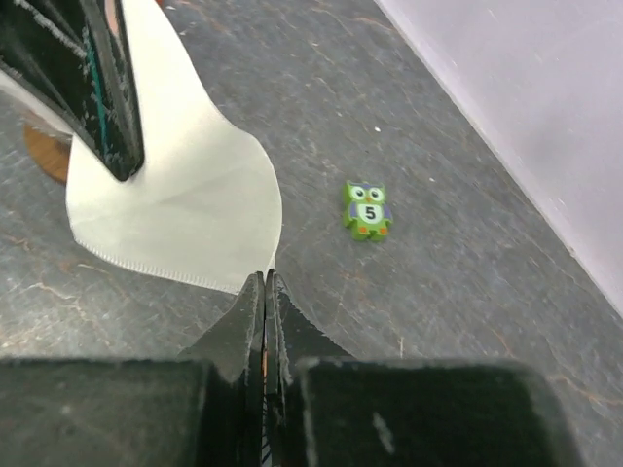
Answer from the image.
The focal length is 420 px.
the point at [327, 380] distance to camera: 3.3 centimetres
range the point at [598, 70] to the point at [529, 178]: 15.4 centimetres
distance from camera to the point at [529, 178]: 62.0 centimetres
